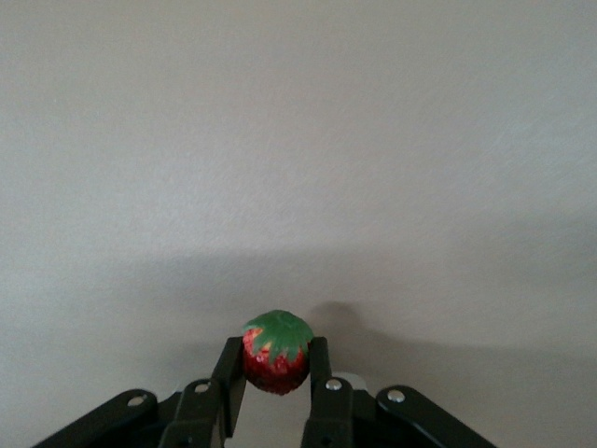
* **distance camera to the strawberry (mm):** 137
